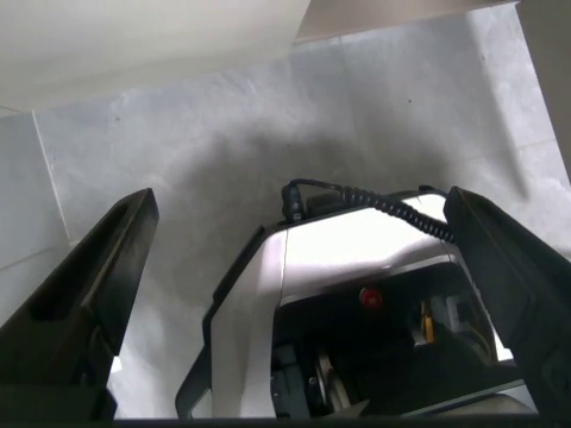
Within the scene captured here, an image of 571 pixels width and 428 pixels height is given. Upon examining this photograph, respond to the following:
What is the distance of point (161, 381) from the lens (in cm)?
73.9

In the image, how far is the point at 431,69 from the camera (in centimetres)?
69.6

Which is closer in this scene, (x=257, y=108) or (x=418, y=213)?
(x=418, y=213)

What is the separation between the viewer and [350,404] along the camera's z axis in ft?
1.28

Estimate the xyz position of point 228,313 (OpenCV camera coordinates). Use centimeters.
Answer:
(-7.5, 13.2, 50.9)

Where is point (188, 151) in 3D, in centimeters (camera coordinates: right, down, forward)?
(-16.8, -10.8, 66.7)

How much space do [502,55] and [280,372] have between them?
67.0 centimetres

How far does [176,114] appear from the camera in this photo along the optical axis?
657mm

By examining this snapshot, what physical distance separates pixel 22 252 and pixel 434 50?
747 mm

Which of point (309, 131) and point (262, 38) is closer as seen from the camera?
point (262, 38)

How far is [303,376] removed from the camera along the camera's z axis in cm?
56.4

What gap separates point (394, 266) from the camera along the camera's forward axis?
519 millimetres

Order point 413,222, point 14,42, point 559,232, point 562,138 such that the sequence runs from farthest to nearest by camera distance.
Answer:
point 559,232
point 562,138
point 413,222
point 14,42

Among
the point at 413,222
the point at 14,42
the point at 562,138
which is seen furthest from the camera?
the point at 562,138

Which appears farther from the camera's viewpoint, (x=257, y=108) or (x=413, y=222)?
(x=257, y=108)

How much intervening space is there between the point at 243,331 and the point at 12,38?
402 mm

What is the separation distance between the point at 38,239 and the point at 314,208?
441 mm

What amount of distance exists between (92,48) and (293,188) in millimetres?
283

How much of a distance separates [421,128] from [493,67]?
16.9 cm

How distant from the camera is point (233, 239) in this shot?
712 mm

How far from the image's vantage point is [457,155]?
2.393 ft

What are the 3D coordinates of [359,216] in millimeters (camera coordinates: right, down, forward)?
(94, 4, 496)

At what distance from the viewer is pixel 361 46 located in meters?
0.68
